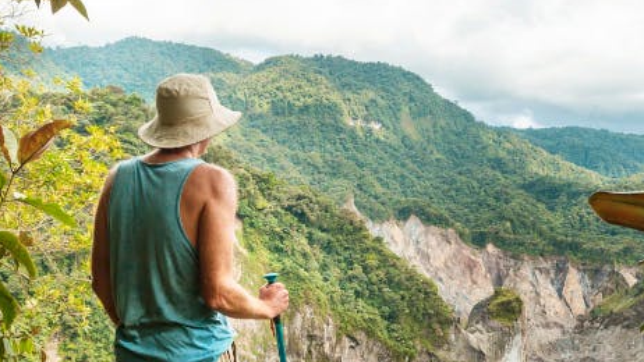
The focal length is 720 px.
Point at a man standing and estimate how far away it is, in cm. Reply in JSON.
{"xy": [184, 358], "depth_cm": 214.2}
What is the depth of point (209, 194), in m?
2.140
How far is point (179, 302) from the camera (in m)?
2.154
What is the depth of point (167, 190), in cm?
215.1
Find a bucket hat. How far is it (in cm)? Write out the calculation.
Pixel: (186, 113)
Edge pixels: (138, 132), (218, 100)
Apparent span = √((218 - 138)² + (132 - 100)²) = 86 px
Physical span ≈ 26.0 cm
Depth = focal length × physical span / apparent span = 720 × 26.0 / 86 = 217.7 cm
